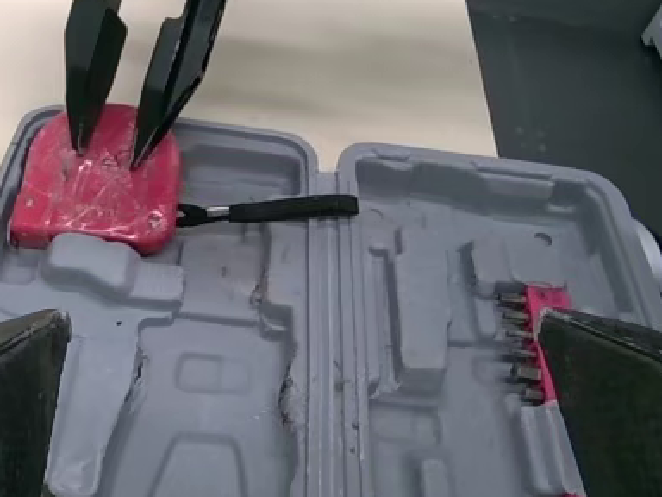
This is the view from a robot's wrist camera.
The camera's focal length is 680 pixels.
Query: What's the distance from my viewpoint to the spot at (x=399, y=340) in inches? Reply in plain English.
Result: Approximately 9.1 inches.
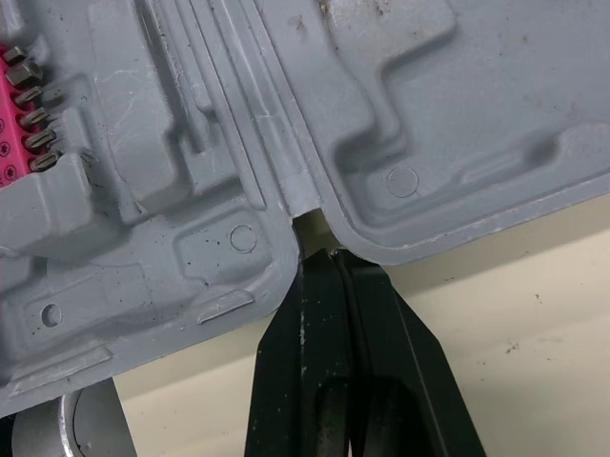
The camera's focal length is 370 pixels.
Query: What's the distance from my viewpoint to the spot at (x=156, y=301) in inches? Reply in plain English.
Result: Approximately 4.1 inches.
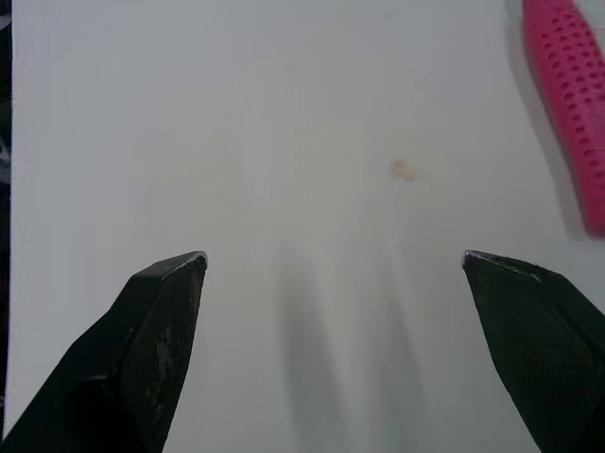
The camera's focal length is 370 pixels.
Query: What's the distance from my viewpoint to the spot at (x=162, y=327) in inches? Reply in plain English.
Result: Approximately 2.7 inches.
